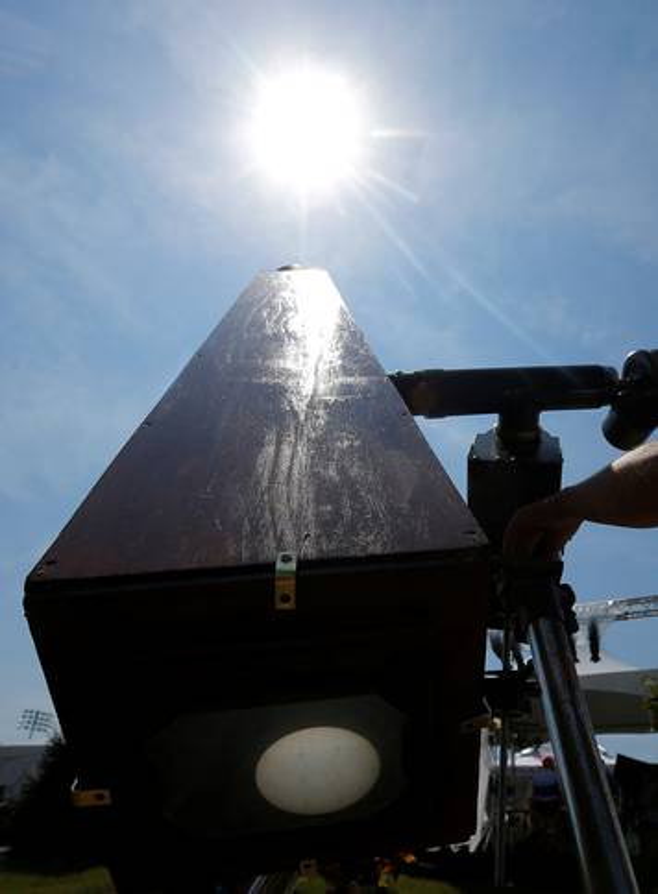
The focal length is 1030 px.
Prompt: I'm about to grab the metal clamp at (285, 582). How wide is it (m)? Reply in plain English.
Response: The metal clamp at (285, 582) has a width of 0.016m.

Prompt: Estimate how far from the lens the metal clamp at (285, 582) is. (in m) Reply in plain English.
Response: Along the camera's viewing axis, the metal clamp at (285, 582) is 0.719m out.

